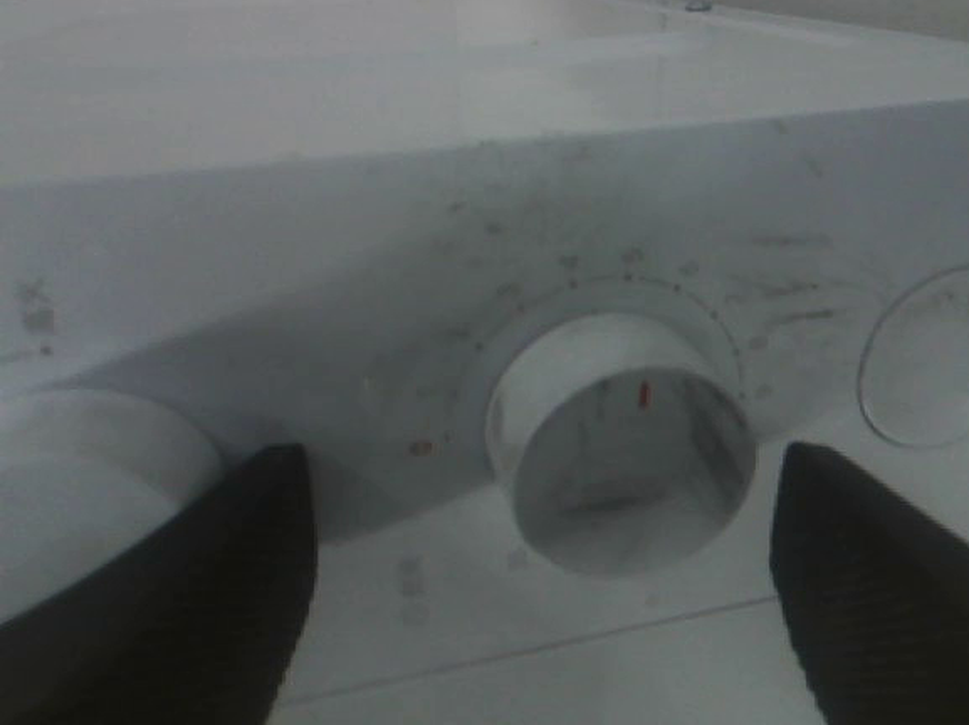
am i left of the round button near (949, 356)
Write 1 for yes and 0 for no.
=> 1
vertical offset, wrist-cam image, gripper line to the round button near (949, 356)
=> 1.0 cm up.
